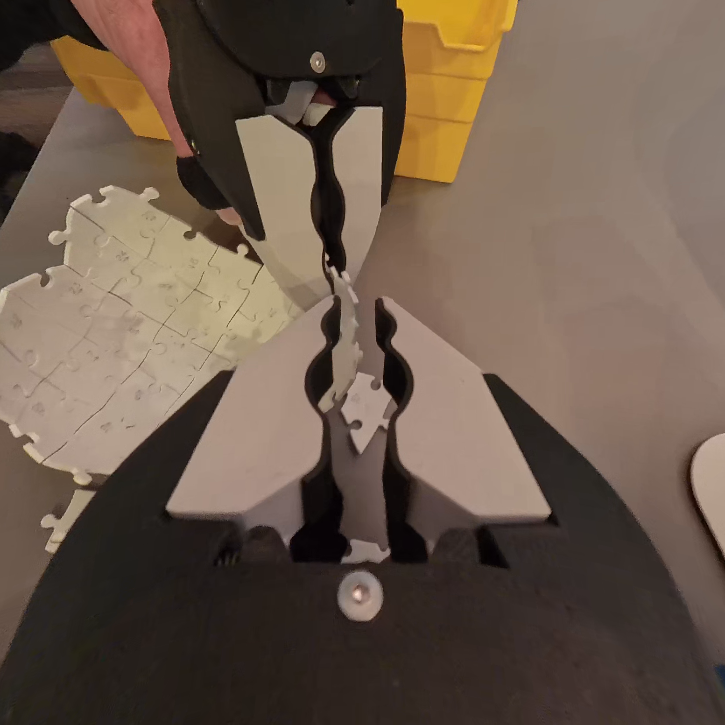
Which sits in front relative to the camera, pixel (x=422, y=356) or pixel (x=220, y=268)? Use a full sentence.
=> Of pixel (x=422, y=356) and pixel (x=220, y=268), the shallower in depth is pixel (x=422, y=356).
Can you tell if pixel (x=73, y=620) is closer to the camera than pixel (x=113, y=267)? (yes/no)
=> yes
More than 0.4 m between the camera and pixel (x=522, y=185)? (yes/no)
=> no
Where along the depth axis is pixel (x=707, y=621), counting from the camera? Answer in m. Use a full sentence.
=> The photo places pixel (x=707, y=621) at a depth of 0.163 m.
Need depth of pixel (x=5, y=575) from the camera. Answer in m. Use a full sentence.
=> From where the picture was taken, pixel (x=5, y=575) is about 0.175 m away.
